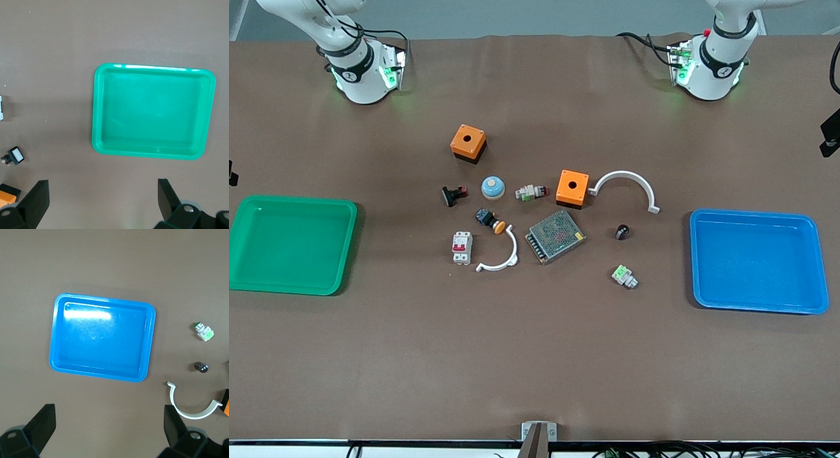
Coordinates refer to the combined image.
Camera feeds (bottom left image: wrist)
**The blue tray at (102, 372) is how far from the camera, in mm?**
630 millimeters.

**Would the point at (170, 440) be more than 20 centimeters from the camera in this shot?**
no

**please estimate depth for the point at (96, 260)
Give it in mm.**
Roughly 624 millimeters.

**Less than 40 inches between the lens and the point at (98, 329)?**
yes

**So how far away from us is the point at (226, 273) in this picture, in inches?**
It's 23.5 inches away.

